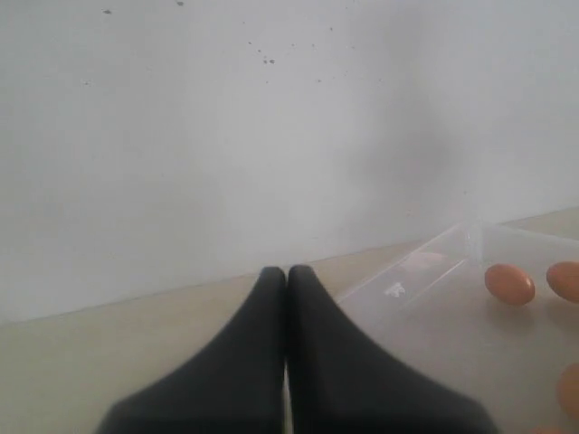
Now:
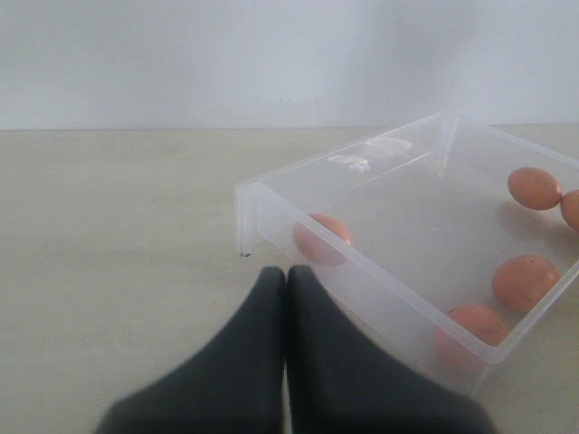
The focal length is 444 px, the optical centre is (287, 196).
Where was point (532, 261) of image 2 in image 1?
out of view
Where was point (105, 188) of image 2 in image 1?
[158, 355]
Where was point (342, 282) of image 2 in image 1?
hidden
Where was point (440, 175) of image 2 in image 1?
[478, 283]
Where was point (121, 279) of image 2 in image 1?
out of view
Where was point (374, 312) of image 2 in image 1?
out of view
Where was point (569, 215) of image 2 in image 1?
out of view
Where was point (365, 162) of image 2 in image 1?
[399, 285]
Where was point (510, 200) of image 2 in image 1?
[555, 298]
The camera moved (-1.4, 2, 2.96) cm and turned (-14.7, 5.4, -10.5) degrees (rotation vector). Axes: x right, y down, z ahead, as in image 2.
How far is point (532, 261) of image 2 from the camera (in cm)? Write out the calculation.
Match in image 1: out of view, so can't triangulate
Depth by eye ~ 31.3 cm
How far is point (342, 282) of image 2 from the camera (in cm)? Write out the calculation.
Match in image 1: hidden, so can't triangulate
Depth by eye ~ 30.0 cm
